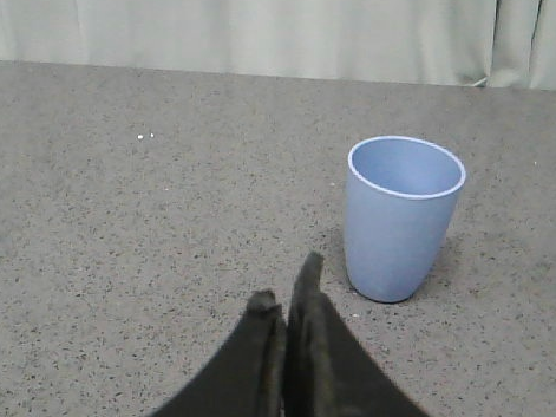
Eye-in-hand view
The distance from the camera to the spot at pixel [34, 164] comes out to 557 mm.
The distance from the camera to the spot at pixel [473, 189] comes out to 561 mm.
The distance from the camera to the spot at pixel [105, 182] comes out to 539 mm.
The distance from the camera to the spot at pixel [350, 157] comes out to 389 mm.
The distance from the camera to the spot at pixel [418, 15] comes out to 717 mm.
The distance from the camera to the spot at pixel [170, 111] comes out to 663 mm.
